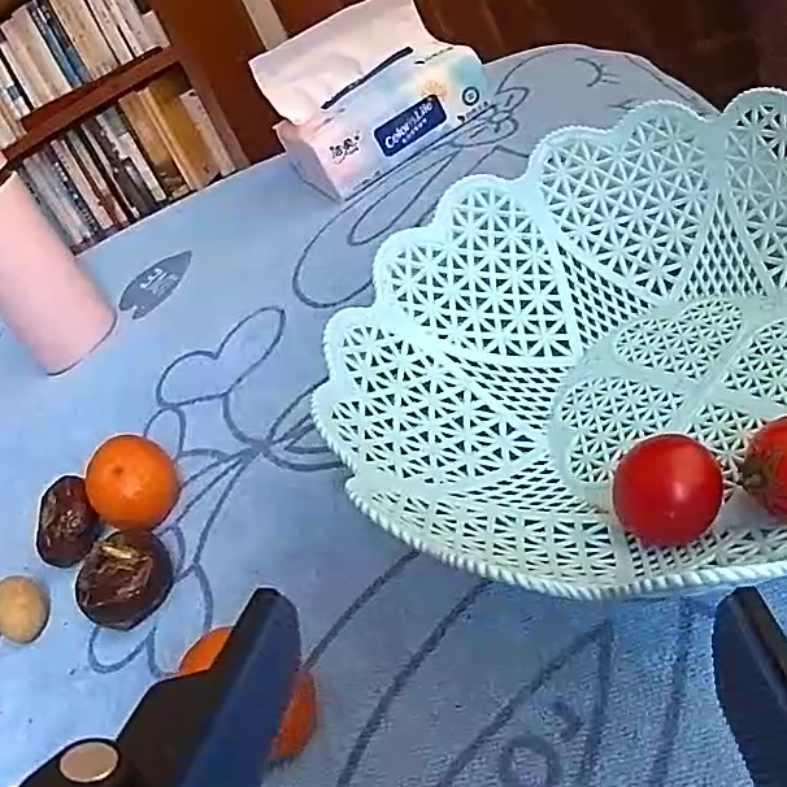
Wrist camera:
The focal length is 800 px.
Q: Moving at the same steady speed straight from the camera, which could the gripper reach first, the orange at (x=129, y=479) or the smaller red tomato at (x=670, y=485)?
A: the smaller red tomato
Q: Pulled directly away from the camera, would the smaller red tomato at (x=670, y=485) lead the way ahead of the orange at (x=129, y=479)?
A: no
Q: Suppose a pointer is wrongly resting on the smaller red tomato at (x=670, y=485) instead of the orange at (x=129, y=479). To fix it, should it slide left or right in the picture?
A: left
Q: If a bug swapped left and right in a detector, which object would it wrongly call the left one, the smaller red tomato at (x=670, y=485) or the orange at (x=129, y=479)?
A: the smaller red tomato
